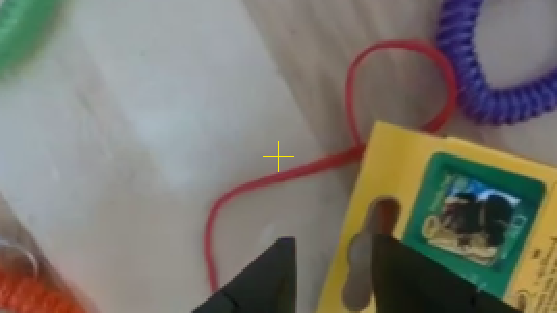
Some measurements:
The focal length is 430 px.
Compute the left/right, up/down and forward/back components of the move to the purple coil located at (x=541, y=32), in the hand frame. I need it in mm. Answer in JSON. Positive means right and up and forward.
{"right_mm": 58, "up_mm": 54, "forward_mm": 30}
